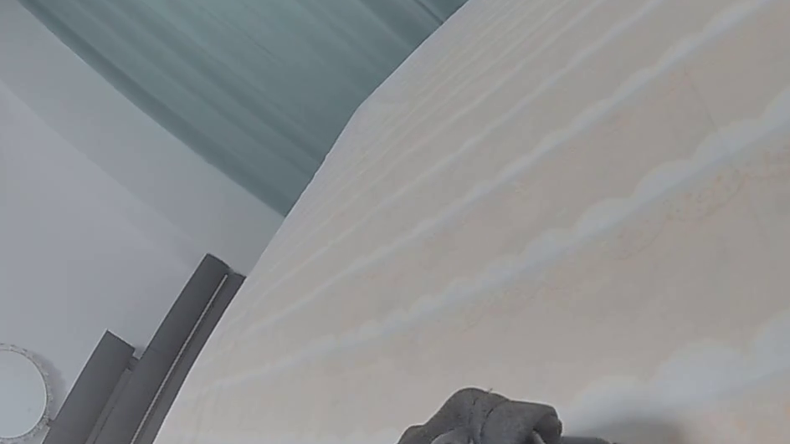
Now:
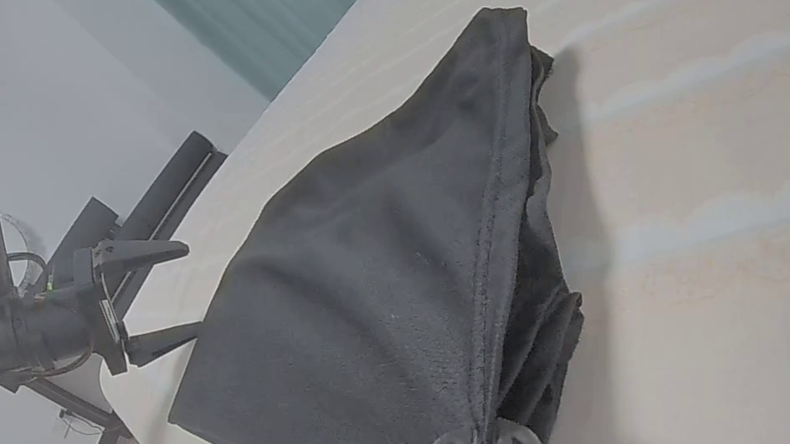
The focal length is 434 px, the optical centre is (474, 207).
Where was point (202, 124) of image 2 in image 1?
[214, 245]
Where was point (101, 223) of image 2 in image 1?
[116, 360]
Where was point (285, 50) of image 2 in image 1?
[293, 164]
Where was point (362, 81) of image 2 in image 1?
[339, 272]
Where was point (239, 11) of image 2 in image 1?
[242, 128]
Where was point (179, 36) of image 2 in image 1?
[185, 156]
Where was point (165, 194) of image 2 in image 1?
[182, 322]
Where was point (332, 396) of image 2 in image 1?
out of view
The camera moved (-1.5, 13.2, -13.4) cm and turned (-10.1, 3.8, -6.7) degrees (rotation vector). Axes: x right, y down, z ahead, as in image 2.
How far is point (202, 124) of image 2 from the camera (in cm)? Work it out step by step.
In image 1: (214, 245)
Lens distortion: too large to triangulate
Depth ~ 218.2 cm
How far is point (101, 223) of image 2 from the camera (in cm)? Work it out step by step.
In image 1: (116, 360)
Lens distortion: too large to triangulate
Depth ~ 171.6 cm
